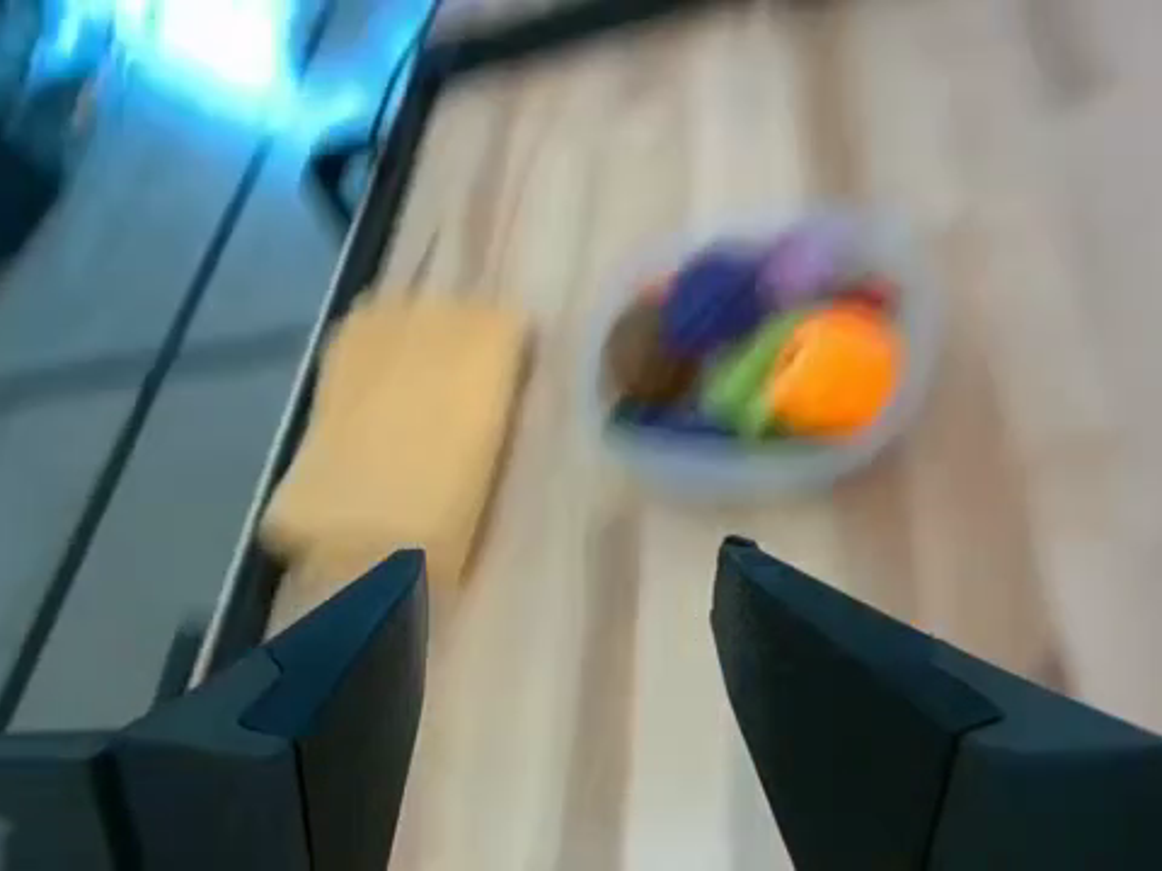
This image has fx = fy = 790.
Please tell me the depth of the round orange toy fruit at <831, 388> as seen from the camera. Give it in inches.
13.3 inches
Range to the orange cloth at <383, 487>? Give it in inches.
17.9 inches
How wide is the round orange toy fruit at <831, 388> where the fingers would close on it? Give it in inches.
1.9 inches
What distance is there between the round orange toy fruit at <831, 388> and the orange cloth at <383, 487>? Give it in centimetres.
24.5 centimetres
